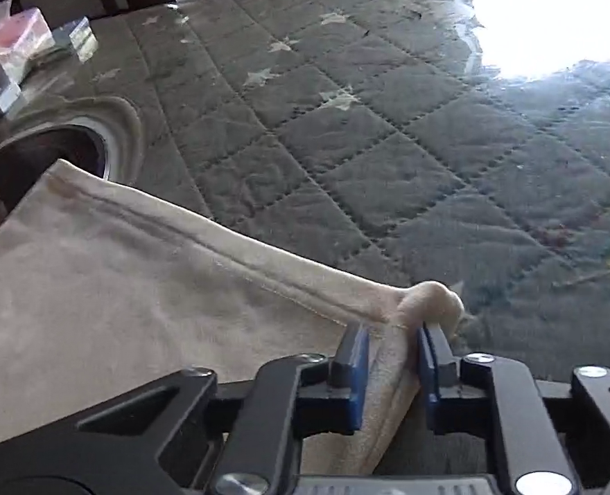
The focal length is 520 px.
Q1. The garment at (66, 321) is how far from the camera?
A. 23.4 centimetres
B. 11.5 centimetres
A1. A. 23.4 centimetres

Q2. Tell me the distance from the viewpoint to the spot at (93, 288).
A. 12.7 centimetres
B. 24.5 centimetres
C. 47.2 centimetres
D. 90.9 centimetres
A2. B. 24.5 centimetres

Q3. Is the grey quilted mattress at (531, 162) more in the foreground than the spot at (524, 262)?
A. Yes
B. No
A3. B. No

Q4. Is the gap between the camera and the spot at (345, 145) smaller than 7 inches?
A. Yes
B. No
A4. B. No

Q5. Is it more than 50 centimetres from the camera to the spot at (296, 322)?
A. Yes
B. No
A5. B. No

